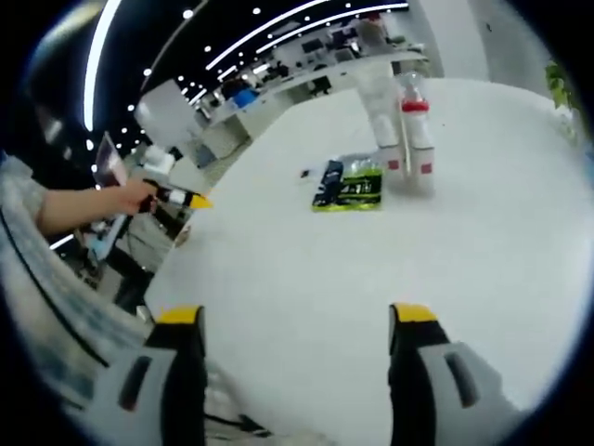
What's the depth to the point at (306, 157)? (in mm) 459 mm
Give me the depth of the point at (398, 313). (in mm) 85 mm
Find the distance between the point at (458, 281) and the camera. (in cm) 14.6 cm
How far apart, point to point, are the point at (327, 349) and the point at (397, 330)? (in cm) 12.8 cm
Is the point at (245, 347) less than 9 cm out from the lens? no
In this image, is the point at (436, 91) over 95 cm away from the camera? no
